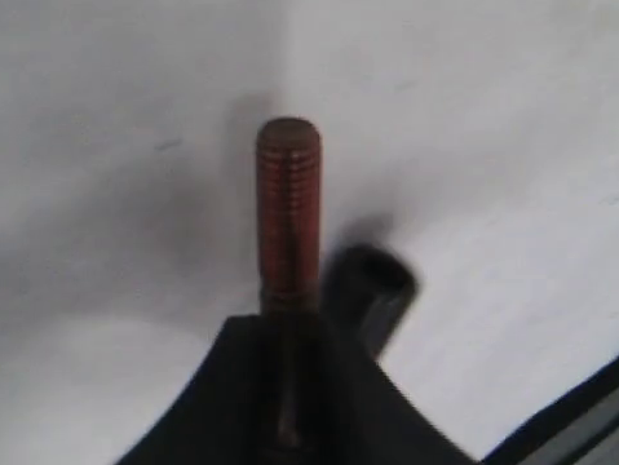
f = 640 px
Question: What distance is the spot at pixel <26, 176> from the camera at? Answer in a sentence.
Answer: From where the picture was taken, the spot at pixel <26, 176> is about 8.8 cm away.

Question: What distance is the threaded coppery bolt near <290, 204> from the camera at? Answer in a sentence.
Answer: From where the picture was taken, the threaded coppery bolt near <290, 204> is about 9.4 cm away.

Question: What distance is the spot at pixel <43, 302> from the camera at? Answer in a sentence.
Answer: From where the picture was taken, the spot at pixel <43, 302> is about 10.6 cm away.

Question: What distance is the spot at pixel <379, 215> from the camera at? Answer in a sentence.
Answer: From where the picture was taken, the spot at pixel <379, 215> is about 14.5 cm away.

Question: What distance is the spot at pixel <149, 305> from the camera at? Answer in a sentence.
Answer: From where the picture was taken, the spot at pixel <149, 305> is about 12.1 cm away.

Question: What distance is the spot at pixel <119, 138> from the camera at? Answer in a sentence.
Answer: From where the picture was taken, the spot at pixel <119, 138> is about 9.3 cm away.

